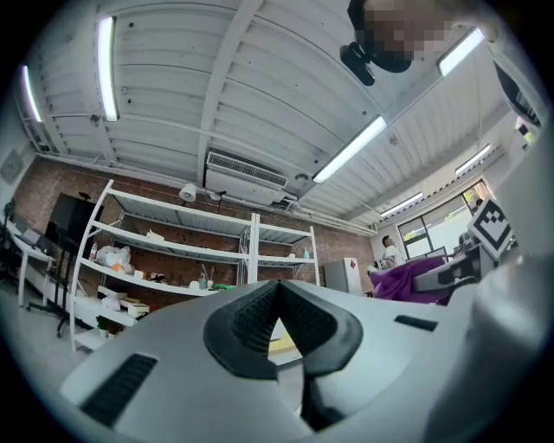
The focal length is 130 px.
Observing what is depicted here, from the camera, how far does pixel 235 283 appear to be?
1.830m

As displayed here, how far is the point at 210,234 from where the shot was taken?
1.957 m

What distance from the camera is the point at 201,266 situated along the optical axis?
1.693 metres

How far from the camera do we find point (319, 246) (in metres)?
3.049

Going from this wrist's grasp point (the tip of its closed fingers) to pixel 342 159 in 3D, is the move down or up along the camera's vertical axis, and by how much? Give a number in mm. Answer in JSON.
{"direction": "up", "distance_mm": 833}

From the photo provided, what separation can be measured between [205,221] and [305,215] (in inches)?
78.12

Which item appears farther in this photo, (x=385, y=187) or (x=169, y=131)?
(x=385, y=187)

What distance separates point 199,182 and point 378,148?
313.4cm

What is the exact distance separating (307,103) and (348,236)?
381.8 centimetres

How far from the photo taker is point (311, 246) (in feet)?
9.552

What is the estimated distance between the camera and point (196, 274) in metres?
1.616

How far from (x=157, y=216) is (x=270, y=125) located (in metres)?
2.011

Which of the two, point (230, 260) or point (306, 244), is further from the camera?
point (306, 244)

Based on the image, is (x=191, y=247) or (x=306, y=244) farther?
(x=306, y=244)

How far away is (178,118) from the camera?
1221 millimetres

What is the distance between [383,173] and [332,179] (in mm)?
1147

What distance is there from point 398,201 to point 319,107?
3.662 metres

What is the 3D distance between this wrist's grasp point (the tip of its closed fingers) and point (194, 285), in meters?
1.443

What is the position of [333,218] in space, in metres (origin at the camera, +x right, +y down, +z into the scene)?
(1.385, 0.006, 3.043)

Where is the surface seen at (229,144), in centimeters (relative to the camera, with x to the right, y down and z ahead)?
(-69.9, -109.1, 173.5)

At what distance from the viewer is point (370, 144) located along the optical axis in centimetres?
168.1

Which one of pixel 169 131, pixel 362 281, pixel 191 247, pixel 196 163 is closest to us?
pixel 191 247

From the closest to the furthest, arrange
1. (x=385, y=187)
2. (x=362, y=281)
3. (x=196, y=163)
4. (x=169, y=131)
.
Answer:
1. (x=169, y=131)
2. (x=196, y=163)
3. (x=385, y=187)
4. (x=362, y=281)

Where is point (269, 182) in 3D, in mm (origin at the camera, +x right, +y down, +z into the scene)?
(-117, -580, 2048)

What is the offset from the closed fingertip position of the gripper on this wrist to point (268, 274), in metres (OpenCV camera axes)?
(-0.148, 0.923, 2.037)

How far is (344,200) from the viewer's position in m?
3.092

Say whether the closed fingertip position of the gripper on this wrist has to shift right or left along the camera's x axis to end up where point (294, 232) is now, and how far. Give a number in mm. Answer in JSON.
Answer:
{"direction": "right", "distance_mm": 260}
